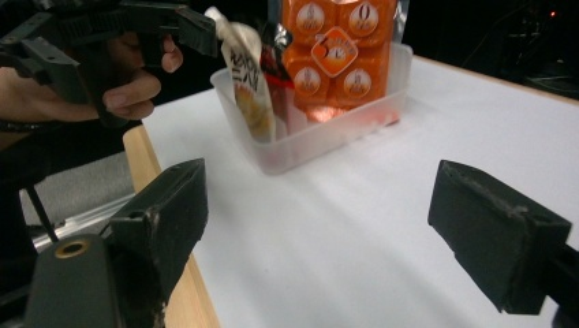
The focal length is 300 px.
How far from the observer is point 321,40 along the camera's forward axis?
392 mm

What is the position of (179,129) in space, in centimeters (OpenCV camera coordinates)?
(-17.5, -5.5, 47.4)

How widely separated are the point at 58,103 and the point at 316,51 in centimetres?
29.4

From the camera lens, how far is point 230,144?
0.42m

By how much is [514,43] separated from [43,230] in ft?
7.69

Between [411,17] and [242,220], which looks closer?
[242,220]

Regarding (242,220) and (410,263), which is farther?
(242,220)

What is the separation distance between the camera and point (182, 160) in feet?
1.33

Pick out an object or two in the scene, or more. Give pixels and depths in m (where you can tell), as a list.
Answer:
- small packet (247, 82): 0.310 m
- clear plastic tub (320, 130)

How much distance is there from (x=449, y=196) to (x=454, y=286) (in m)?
0.18

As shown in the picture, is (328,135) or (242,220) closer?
(242,220)

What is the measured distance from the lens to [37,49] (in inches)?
5.90

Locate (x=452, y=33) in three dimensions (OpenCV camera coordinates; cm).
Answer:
(77.1, -61.1, 138.6)

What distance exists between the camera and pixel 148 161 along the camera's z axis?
446 mm

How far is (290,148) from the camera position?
33.3cm

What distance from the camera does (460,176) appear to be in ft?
0.26

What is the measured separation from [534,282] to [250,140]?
284mm

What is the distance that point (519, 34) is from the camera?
146.3cm
